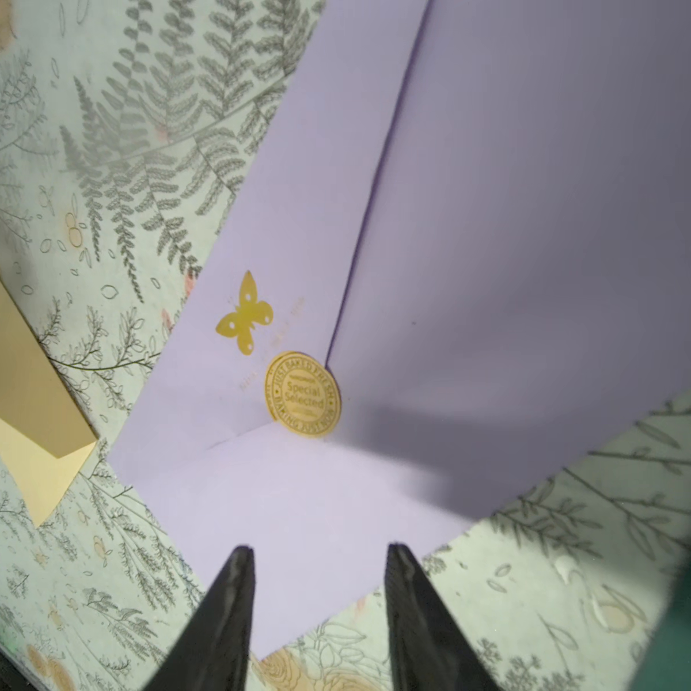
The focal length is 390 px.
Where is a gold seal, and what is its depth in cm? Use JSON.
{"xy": [299, 384], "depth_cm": 12.2}
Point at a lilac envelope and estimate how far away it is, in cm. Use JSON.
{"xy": [526, 226], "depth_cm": 8.3}
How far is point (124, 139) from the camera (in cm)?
13.6
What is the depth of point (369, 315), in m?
0.10
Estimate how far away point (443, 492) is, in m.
0.11
